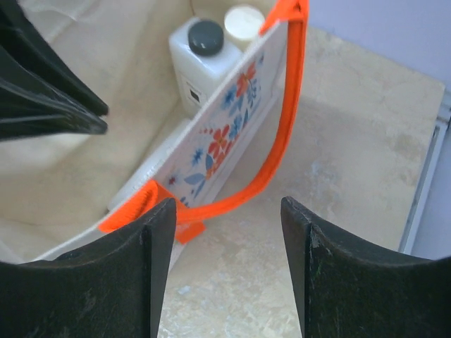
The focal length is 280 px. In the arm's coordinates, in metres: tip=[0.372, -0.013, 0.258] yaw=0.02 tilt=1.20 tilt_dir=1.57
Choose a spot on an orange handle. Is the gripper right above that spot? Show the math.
Orange handle: at (292, 10)
Spot straight below the gripper: (222, 238)
Gap right in the picture ≈ 0.045 m
Gap up in the picture ≈ 0.133 m
Picture right, in the arm's axes = (cos(yaw), sin(yaw)) = (cos(0.02), sin(0.02)) = (1.000, 0.020)
Picture up, in the arm's axes = (-sin(yaw), cos(yaw)) = (-0.020, 1.000)
Move = gap right × picture right + gap up × picture up = 0.045 × (1.000, 0.020) + 0.133 × (-0.020, 1.000) = (0.042, 0.134) m
New position = tip + move = (0.372, -0.013) + (0.042, 0.134) = (0.414, 0.121) m
Length of the move = √(0.042² + 0.134²) = 0.140 m
Lined up (within 0.02 m)? 0.140 ≥ 0.02, so no
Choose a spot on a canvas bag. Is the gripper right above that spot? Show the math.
Canvas bag: at (60, 181)
Spot straight below the gripper: (222, 238)
Gap right in the picture ≈ -0.185 m
Gap up in the picture ≈ 0.056 m
Picture right, in the arm's axes = (cos(yaw), sin(yaw)) = (cos(0.02), sin(0.02)) = (1.000, 0.020)
Picture up, in the arm's axes = (-sin(yaw), cos(yaw)) = (-0.020, 1.000)
Move = gap right × picture right + gap up × picture up = -0.185 × (1.000, 0.020) + 0.056 × (-0.020, 1.000) = (-0.186, 0.052) m
New position = tip + move = (0.372, -0.013) + (-0.186, 0.052) = (0.186, 0.039) m
Length of the move = √((-0.186)² + 0.052²) = 0.193 m
Lined up (within 0.02 m)? 0.193 ≥ 0.02, so no
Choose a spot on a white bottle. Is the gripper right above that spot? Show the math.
White bottle: at (204, 56)
Spot straight below the gripper: (222, 238)
Gap right in the picture ≈ -0.021 m
Gap up in the picture ≈ 0.164 m
Picture right, in the arm's axes = (cos(yaw), sin(yaw)) = (cos(0.02), sin(0.02)) = (1.000, 0.020)
Picture up, in the arm's axes = (-sin(yaw), cos(yaw)) = (-0.020, 1.000)
Move = gap right × picture right + gap up × picture up = -0.021 × (1.000, 0.020) + 0.164 × (-0.020, 1.000) = (-0.024, 0.164) m
New position = tip + move = (0.372, -0.013) + (-0.024, 0.164) = (0.348, 0.151) m
Length of the move = √((-0.024)² + 0.164²) = 0.166 m
Lined up (within 0.02 m)? 0.166 ≥ 0.02, so no
